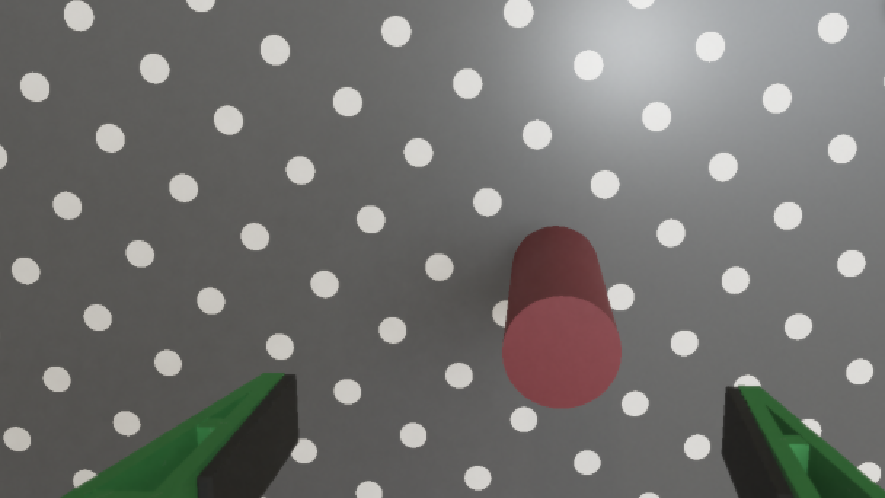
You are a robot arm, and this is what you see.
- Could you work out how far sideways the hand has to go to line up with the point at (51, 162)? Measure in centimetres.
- Close to 15.0 centimetres left.
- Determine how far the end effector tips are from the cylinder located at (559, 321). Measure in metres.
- It's 0.056 metres.
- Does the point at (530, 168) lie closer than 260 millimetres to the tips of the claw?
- yes
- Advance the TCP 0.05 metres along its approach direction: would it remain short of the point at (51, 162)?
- yes
